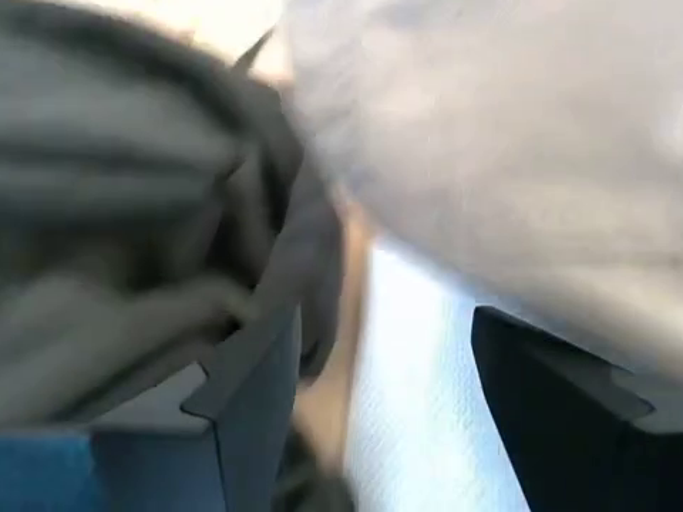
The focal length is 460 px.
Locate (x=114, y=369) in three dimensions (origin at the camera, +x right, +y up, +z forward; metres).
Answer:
(-0.093, -0.046, 0.188)

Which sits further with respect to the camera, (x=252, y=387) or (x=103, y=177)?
(x=103, y=177)

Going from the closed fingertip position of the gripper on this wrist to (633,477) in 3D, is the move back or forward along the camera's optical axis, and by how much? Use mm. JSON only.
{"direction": "back", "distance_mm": 52}

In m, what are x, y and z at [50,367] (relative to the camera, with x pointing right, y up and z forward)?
(-0.116, -0.044, 0.182)

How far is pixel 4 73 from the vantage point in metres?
0.206

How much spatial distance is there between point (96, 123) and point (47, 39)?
0.174 ft

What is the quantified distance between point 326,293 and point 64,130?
13.9 cm

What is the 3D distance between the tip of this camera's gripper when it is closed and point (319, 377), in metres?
0.150

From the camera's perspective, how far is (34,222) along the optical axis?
198mm

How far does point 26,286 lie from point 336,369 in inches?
6.14

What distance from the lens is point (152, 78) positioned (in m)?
0.231

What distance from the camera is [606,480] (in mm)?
61

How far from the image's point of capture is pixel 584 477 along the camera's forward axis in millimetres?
66

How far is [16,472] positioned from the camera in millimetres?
35

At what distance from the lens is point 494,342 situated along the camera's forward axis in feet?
0.307

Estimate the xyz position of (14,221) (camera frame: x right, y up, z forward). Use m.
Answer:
(-0.140, 0.015, 0.195)

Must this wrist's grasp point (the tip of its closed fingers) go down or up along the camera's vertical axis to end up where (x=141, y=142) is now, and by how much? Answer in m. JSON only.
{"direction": "up", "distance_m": 0.071}

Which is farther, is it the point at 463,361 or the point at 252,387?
the point at 463,361

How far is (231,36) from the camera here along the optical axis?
0.290 meters

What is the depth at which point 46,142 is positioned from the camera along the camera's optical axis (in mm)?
199

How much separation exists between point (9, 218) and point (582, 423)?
0.221 m

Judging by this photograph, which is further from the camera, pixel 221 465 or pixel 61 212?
pixel 61 212

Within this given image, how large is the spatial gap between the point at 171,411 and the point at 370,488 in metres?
0.213

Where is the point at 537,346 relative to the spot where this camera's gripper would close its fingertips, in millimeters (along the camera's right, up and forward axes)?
(25, 3, -27)
